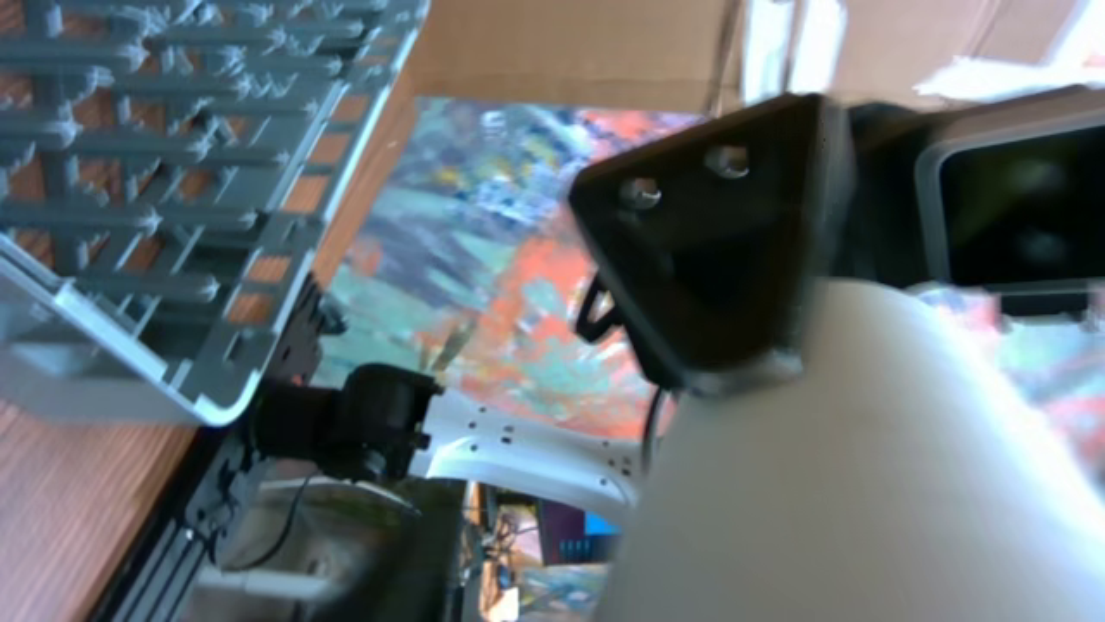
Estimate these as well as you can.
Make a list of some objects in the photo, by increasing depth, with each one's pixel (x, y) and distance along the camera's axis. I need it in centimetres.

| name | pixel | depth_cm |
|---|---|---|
| gray dish rack | [175, 173] | 36.8 |
| colorful patterned rug | [470, 268] | 104.5 |

